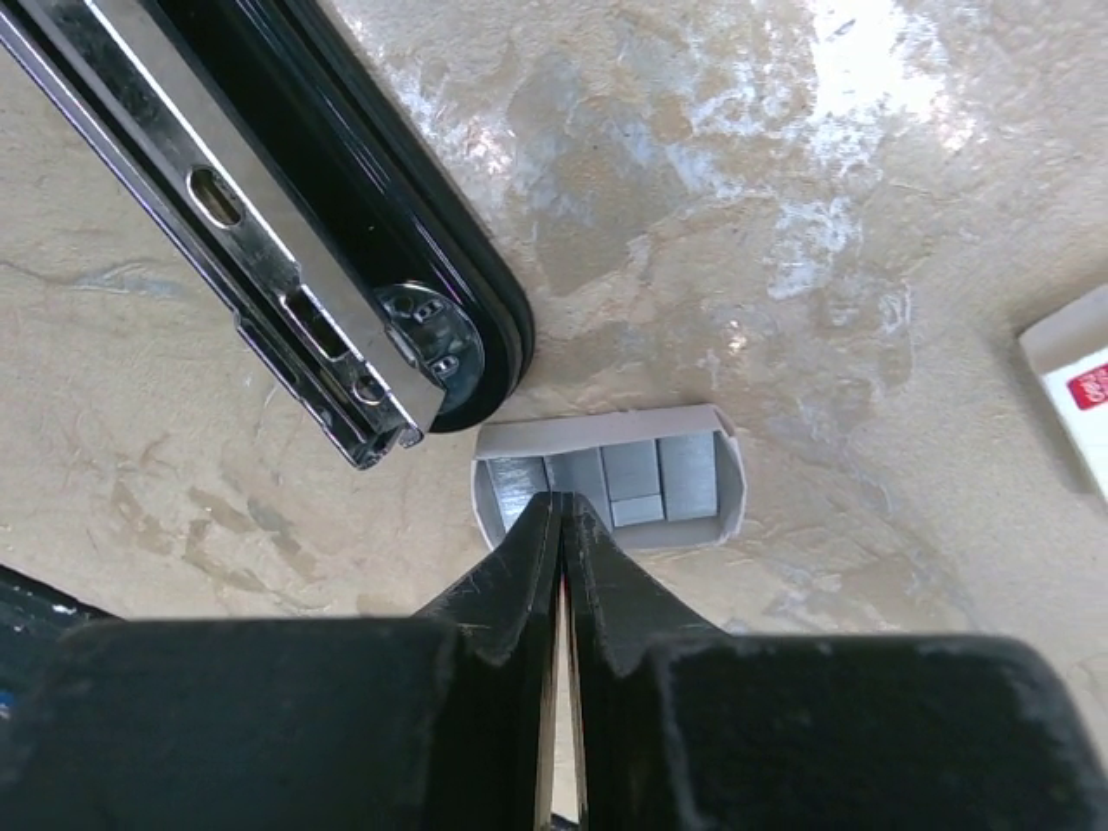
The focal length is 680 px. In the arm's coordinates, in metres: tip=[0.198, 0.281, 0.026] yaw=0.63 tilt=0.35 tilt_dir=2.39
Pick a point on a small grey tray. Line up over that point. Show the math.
Small grey tray: at (660, 471)
Going straight down, the gripper lands at: (564, 485)
Offset right in the picture ≈ 0.022 m
Offset up in the picture ≈ 0.003 m
Picture right, in the arm's axes = (cos(yaw), sin(yaw)) = (cos(0.63), sin(0.63)) = (0.808, 0.589)
Picture up, in the arm's axes = (-sin(yaw), cos(yaw)) = (-0.589, 0.808)
Move = offset right × picture right + offset up × picture up = 0.022 × (0.808, 0.589) + 0.003 × (-0.589, 0.808) = (0.016, 0.015) m
Target = tip + move = (0.198, 0.281) + (0.016, 0.015) = (0.214, 0.296) m
Length of the move = √(0.016² + 0.015²) = 0.022 m
Lined up to begin with (within 0.02 m)? 0.022 ≥ 0.02, so no
